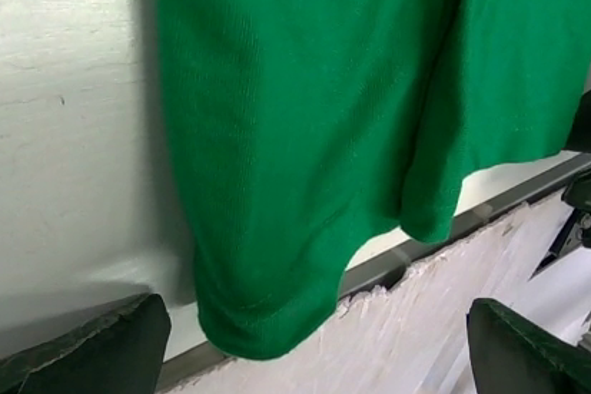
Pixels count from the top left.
The green cloth near column 367, row 49: still ahead of the fingertips after they advance 9 cm in the direction they face? -> No
Work out how far left or right the green cloth near column 367, row 49 is from the claw. -> Probably 1.4 cm right.
